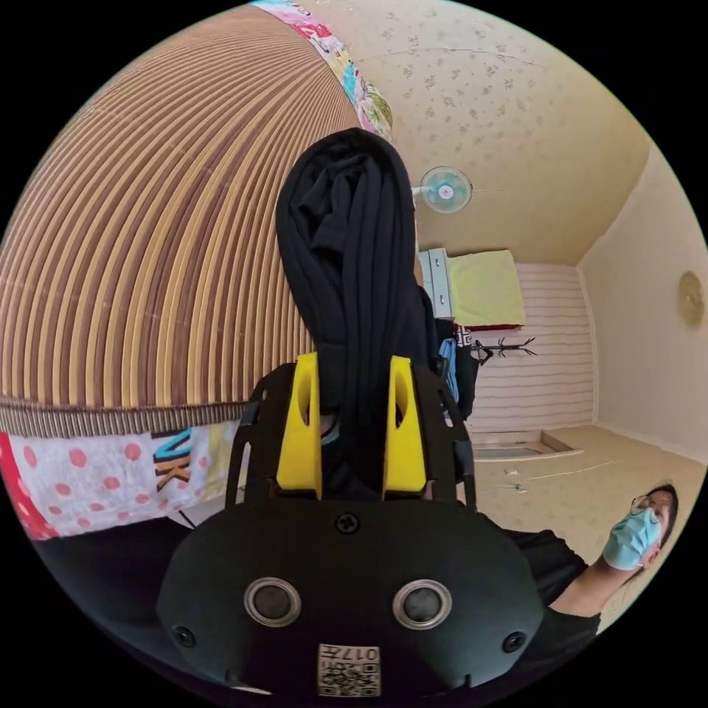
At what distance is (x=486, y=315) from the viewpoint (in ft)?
6.99

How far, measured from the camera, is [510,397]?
2215mm

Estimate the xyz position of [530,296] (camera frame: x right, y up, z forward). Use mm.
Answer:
(2293, 867, 2115)

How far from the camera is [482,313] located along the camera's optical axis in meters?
2.15

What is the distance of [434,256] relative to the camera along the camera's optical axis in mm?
2192

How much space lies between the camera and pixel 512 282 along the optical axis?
1971 millimetres

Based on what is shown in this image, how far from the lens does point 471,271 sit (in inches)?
85.45

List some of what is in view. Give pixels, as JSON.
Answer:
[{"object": "patterned quilt", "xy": [96, 481]}, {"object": "striped bamboo mat", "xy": [147, 245]}, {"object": "black pants", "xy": [350, 257]}]

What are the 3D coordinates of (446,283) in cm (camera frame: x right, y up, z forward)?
(100.2, 88.9, 213.7)

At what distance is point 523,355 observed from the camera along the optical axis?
84.69 inches

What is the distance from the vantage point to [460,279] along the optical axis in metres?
2.23
